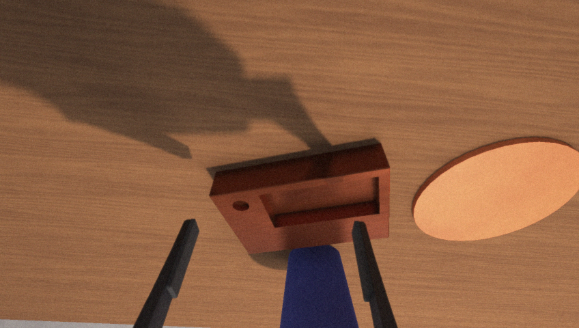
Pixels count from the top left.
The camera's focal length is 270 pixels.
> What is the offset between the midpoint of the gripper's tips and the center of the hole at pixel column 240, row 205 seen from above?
About 2.7 centimetres
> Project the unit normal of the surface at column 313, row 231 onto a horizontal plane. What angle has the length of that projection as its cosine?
About 90°
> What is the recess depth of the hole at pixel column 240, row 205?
About 0.4 centimetres
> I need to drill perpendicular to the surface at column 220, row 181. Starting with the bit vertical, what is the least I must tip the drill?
About 90°
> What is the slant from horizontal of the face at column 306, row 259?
About 84°
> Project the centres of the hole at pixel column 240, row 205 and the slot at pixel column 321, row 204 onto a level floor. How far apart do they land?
About 4.7 centimetres
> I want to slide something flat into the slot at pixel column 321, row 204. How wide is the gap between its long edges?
About 3.3 centimetres
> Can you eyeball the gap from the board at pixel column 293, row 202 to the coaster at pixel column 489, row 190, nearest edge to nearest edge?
About 2.1 centimetres
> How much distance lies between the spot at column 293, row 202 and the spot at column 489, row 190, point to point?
About 12.6 centimetres
